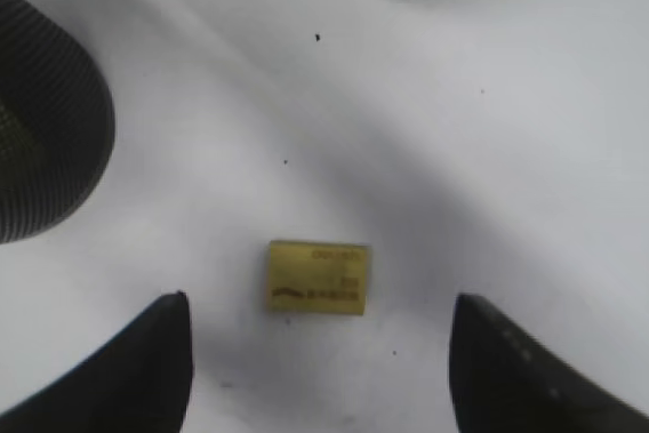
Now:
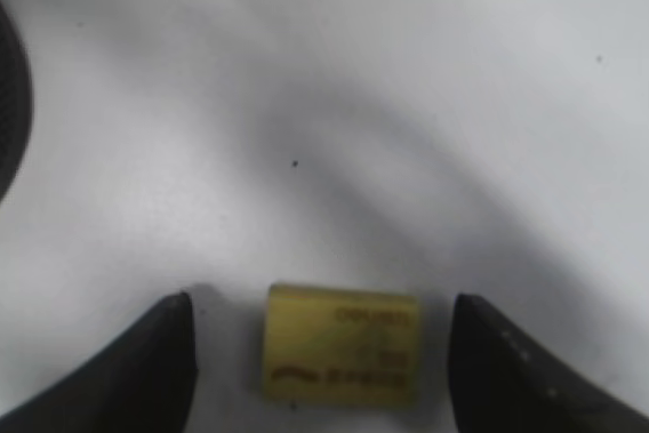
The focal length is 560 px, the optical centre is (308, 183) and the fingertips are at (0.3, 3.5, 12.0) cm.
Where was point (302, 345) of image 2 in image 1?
[291, 275]
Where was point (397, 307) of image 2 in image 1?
[351, 249]
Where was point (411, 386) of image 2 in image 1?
[362, 299]
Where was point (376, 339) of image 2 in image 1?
[339, 270]
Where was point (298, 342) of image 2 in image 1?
[289, 272]
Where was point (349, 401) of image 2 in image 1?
[322, 310]
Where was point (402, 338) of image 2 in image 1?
[355, 269]
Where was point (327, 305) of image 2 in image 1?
[306, 249]
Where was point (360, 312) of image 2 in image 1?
[328, 252]
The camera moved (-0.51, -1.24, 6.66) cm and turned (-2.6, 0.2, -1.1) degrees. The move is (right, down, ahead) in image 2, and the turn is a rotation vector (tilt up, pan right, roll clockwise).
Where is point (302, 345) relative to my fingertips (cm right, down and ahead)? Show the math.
In image 1: (291, 275)
Lens distortion: small
With the camera's turn undone = (291, 275) rotated by (2.6, -0.2, 1.1) degrees = (288, 249)
Disparity in y = 249 - 345 = -96 px
Pixels from centre = 249 - 183 = 66 px
Depth = (focal length × move down - pixels from centre × move ahead) / disparity = (560 × (-1.24) - 66 × 6.66) / (-96) = (-694.4 - 439.56) / (-96) = -1133.96 / (-96) = 11.8 cm
Right of the camera = (x - centre x) × depth / focal length = (302 - 308) × 11.8 / 560 = -0.1 cm
Down from the camera = (y - centre y) × depth / focal length = (345 - 183) × 11.8 / 560 = 3.4 cm
Offset = (right, down, depth) - fingertips = (-0.1, 3.4, 11.8) - (0.3, 3.5, 12.0) = (-0.4, -0.1, -0.2) cm
Between the fingers? yes
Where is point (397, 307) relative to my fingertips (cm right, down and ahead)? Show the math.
In image 1: (351, 249)
Lens distortion: small
With the camera's turn undone = (351, 249) rotated by (2.6, -0.2, 1.1) degrees = (348, 224)
Disparity in y = 224 - 307 = -83 px
Pixels from centre = 224 - 183 = 41 px
Depth = (focal length × move down - pixels from centre × move ahead) / disparity = (560 × (-1.24) - 41 × 6.66) / (-83) = (-694.4 - 273.06) / (-83) = -967.46 / (-83) = 11.7 cm
Right of the camera = (x - centre x) × depth / focal length = (397 - 308) × 11.7 / 560 = 1.9 cm
Down from the camera = (y - centre y) × depth / focal length = (307 - 183) × 11.7 / 560 = 2.6 cm
Offset = (right, down, depth) - fingertips = (1.9, 2.6, 11.7) - (0.3, 3.5, 12.0) = (1.6, -0.9, -0.3) cm
Between the fingers? yes
